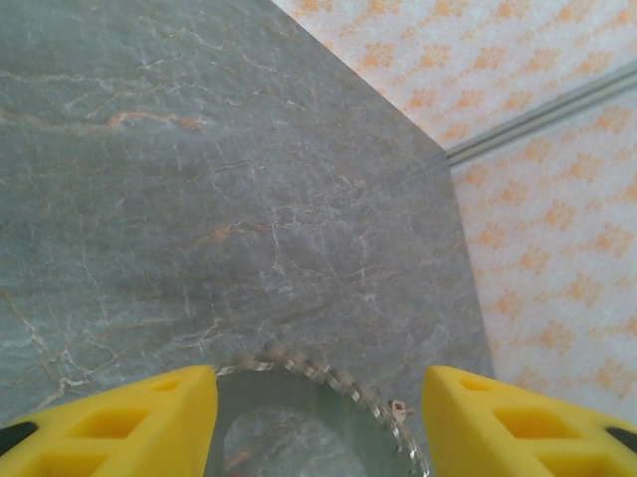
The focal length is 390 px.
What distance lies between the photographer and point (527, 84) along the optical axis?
0.699 metres

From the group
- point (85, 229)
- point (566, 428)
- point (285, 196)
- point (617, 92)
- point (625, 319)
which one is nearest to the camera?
point (566, 428)

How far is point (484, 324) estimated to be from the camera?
750 millimetres

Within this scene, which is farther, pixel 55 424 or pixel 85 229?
pixel 85 229

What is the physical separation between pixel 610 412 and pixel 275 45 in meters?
0.719

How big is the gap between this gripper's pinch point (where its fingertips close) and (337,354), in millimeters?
304

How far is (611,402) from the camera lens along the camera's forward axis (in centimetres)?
59.7

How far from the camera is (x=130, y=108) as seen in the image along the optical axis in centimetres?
29.7

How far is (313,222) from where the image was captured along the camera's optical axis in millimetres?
421

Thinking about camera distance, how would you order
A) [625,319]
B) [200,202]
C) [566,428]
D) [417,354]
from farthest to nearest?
[625,319] > [417,354] > [200,202] > [566,428]

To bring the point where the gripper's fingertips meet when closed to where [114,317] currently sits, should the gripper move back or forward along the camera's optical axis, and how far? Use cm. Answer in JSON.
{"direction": "forward", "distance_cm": 15.0}

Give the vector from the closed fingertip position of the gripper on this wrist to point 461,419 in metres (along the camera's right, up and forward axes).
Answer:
(0.026, 0.002, -0.022)

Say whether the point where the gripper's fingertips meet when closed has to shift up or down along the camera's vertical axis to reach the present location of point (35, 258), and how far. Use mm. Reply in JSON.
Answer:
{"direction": "up", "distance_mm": 24}

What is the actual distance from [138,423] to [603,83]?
88.4 cm

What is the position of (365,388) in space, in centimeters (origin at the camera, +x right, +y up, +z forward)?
(5.4, -15.3, 40.2)

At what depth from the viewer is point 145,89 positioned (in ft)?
1.024

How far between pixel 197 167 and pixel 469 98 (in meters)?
0.589

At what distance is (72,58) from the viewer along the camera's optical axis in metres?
0.274

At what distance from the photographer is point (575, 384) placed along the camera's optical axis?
632 millimetres

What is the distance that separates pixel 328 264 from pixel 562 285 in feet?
1.634

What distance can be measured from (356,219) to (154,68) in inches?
10.78

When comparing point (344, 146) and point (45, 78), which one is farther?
point (344, 146)

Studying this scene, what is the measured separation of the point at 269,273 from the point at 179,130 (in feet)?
0.471

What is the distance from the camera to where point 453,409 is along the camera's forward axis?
75 millimetres

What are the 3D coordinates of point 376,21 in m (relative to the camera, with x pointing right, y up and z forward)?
(0.091, 0.314, 0.559)

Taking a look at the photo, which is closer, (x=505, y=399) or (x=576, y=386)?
(x=505, y=399)

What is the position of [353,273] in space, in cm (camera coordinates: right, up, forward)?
(4.6, -3.9, 44.8)
